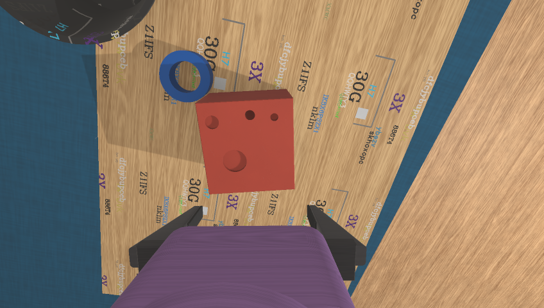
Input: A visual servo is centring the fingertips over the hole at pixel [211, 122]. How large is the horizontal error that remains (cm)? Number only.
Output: 5.6
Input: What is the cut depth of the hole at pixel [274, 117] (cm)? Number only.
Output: 0.6
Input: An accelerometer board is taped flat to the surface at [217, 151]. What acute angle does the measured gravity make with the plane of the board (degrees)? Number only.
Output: 90
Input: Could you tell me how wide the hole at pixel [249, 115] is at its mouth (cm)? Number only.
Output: 0.9
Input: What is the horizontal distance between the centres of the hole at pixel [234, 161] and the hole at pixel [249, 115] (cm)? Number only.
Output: 4.8
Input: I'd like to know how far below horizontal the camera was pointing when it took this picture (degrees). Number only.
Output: 69
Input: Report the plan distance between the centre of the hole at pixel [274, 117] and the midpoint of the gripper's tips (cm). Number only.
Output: 4.7
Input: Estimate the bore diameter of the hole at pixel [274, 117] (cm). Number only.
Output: 0.7
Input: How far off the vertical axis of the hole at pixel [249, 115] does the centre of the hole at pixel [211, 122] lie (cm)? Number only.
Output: 3.6
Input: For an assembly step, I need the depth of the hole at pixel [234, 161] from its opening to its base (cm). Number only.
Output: 0.3
